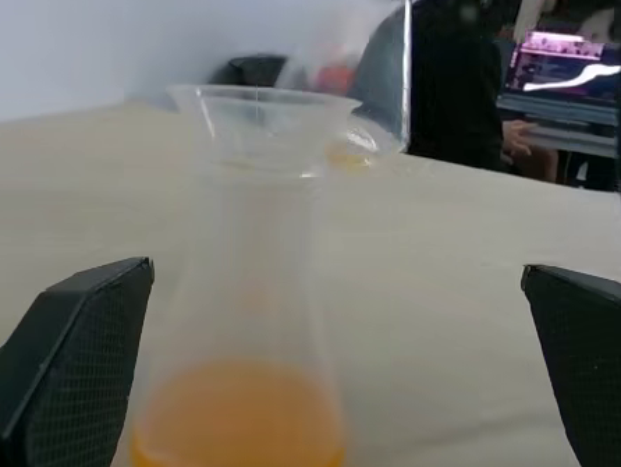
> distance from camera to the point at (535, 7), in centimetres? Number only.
27.8
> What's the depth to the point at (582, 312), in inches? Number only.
3.2
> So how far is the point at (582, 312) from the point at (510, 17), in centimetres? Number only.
24.3
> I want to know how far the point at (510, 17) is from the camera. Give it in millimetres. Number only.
283
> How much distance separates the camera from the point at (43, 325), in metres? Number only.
0.068
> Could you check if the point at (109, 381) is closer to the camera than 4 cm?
no
